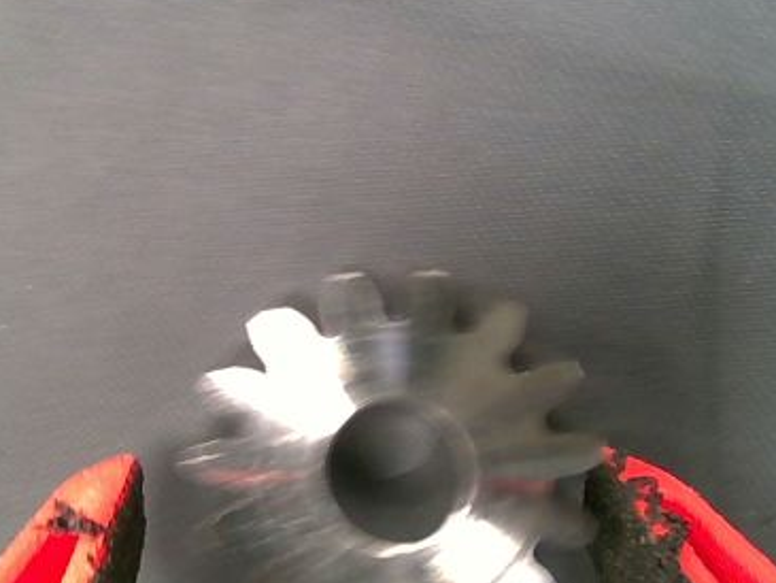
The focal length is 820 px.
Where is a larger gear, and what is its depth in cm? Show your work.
Pixel: (388, 462)
Edge pixels: (225, 540), (554, 407)
Size in the image = √((554 − 225)² + (540 − 407)²) = 355 px
True size ≈ 3.9 cm
Distance = focal length × true size / size in the image = 820 × 3.9 / 355 = 9.0 cm
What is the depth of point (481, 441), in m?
0.084
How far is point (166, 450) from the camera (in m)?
0.111
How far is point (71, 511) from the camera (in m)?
0.078
